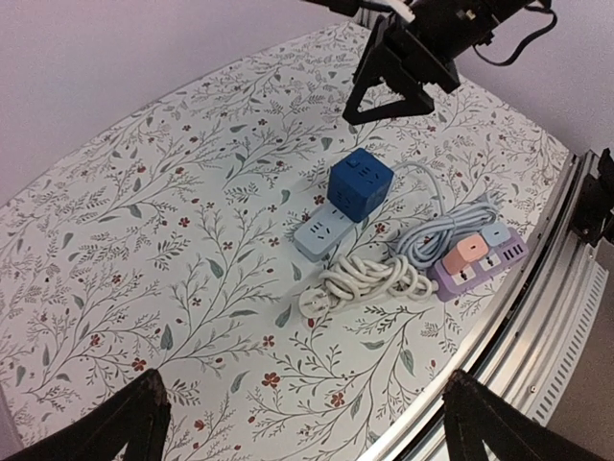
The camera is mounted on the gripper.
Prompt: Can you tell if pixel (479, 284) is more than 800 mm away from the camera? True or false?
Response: false

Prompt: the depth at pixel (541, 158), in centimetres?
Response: around 54.1 cm

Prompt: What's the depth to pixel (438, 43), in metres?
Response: around 0.211 m

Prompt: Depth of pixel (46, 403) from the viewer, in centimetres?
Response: around 29.5 cm

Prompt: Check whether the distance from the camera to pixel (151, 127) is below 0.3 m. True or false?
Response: false

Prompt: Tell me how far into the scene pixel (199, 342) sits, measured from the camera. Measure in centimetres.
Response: around 35.9 cm

